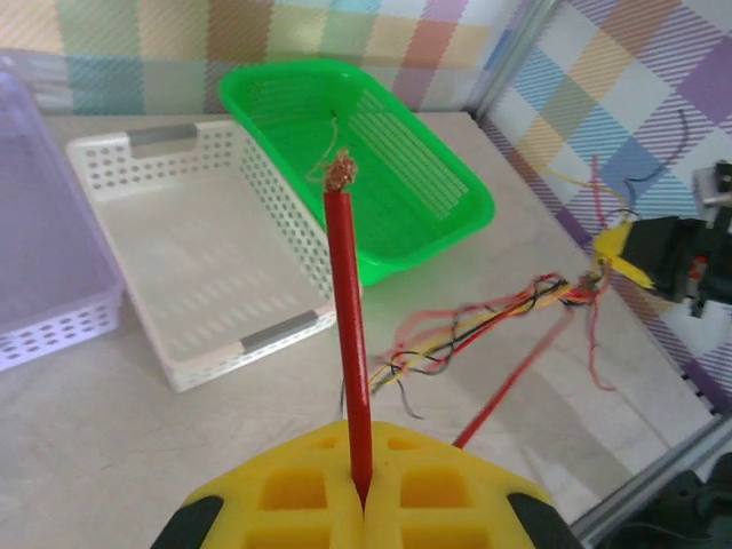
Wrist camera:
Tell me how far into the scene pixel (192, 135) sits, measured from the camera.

0.547 metres

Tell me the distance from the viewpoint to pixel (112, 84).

0.609 metres

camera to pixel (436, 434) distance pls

0.500 metres

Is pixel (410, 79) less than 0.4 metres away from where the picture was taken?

no

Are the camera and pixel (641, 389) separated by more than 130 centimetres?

no

